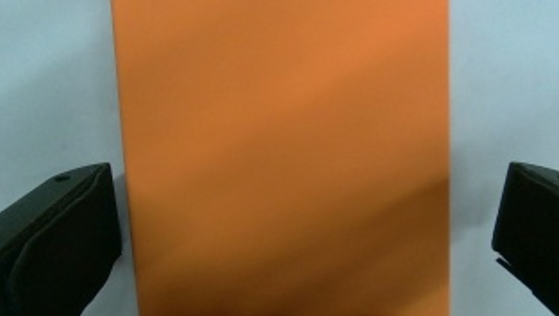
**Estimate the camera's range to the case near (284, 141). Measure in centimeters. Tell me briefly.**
The case near (284, 141) appears at a camera distance of 8.6 centimeters.

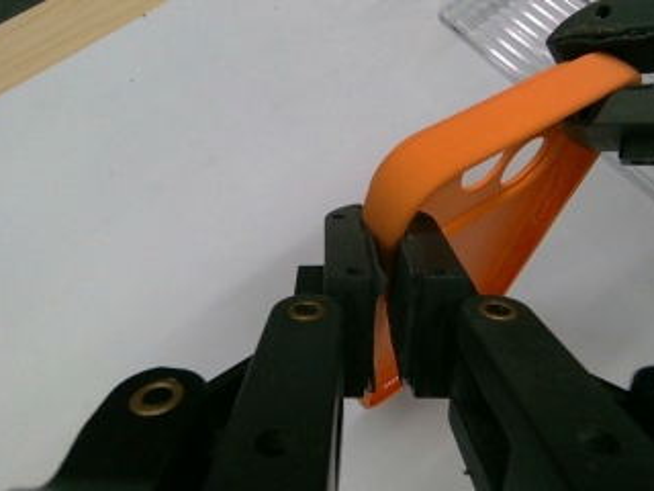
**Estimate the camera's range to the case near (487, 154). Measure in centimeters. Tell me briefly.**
The case near (487, 154) appears at a camera distance of 7.5 centimeters.

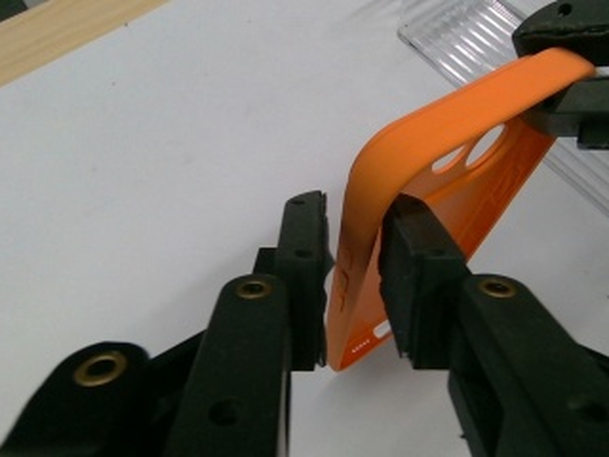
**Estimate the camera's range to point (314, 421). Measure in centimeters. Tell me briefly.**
Point (314, 421) appears at a camera distance of 21.7 centimeters.

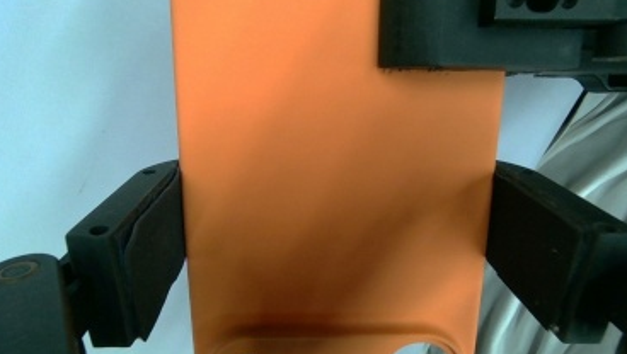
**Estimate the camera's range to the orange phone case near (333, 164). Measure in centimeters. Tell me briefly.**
The orange phone case near (333, 164) appears at a camera distance of 8.1 centimeters.

